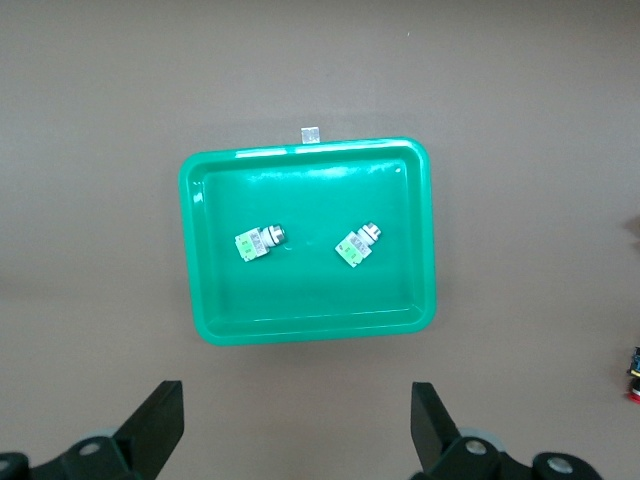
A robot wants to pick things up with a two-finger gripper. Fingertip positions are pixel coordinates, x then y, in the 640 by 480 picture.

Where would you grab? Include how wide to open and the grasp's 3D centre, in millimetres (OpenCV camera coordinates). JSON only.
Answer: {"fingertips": [[254, 220], [271, 257]], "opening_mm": 56, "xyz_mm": [-84, -7, 537]}

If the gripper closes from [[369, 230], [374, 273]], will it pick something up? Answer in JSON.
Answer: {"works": false, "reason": "finger_hits_object"}

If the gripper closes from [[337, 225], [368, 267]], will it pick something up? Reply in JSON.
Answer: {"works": true}

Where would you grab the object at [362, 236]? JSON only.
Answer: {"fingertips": [[345, 226], [373, 256]]}

